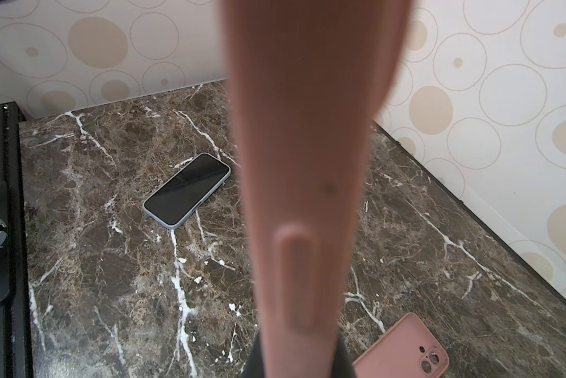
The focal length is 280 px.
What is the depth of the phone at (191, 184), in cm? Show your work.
Actual size: about 15.0 cm
Edges: (156, 219), (217, 159)
Size in the image = sqrt((217 - 156)^2 + (219 - 159)^2) = 86 px
Distance = focal length * actual size / size in the image = 280 * 15.0 / 86 = 48.8 cm
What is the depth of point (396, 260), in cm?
48.0
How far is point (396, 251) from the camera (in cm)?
49.1
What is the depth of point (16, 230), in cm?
40.5
